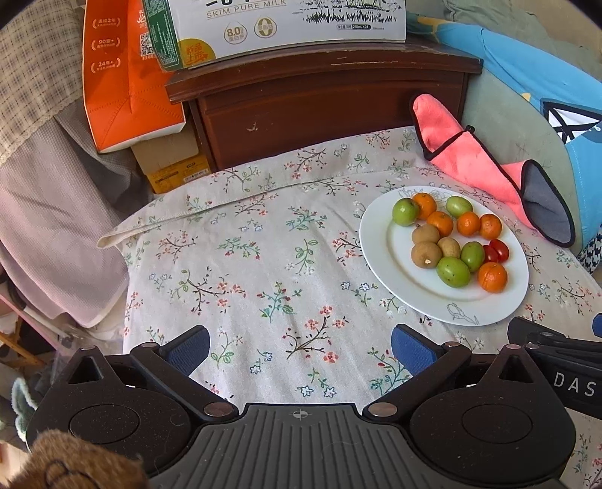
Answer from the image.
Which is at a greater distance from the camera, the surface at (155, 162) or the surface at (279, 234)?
the surface at (155, 162)

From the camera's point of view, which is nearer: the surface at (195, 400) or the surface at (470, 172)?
the surface at (195, 400)

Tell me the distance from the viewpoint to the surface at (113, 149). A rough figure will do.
37 cm

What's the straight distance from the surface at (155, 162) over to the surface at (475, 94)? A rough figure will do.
60 cm

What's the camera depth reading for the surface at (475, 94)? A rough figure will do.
37 cm

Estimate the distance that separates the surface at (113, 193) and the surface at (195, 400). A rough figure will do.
52 cm

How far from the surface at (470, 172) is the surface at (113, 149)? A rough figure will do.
59 cm

